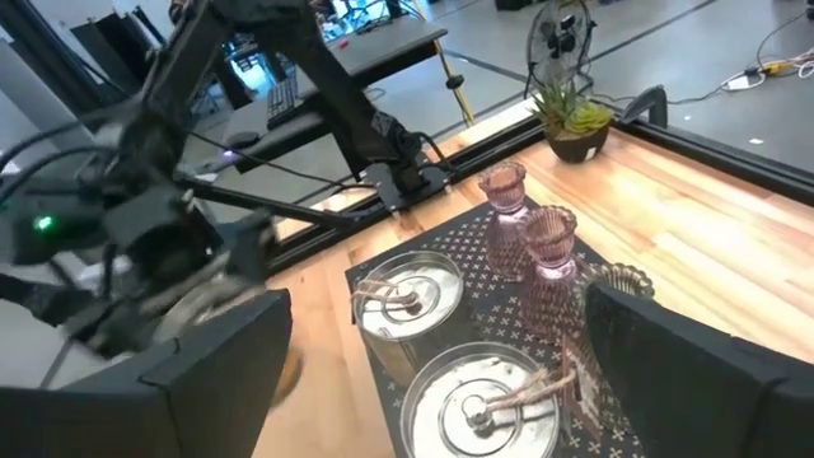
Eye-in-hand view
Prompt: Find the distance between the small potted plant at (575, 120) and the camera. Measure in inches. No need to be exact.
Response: 26 in from the camera.

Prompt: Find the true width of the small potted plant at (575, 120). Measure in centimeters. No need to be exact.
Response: Looks like 9 cm.

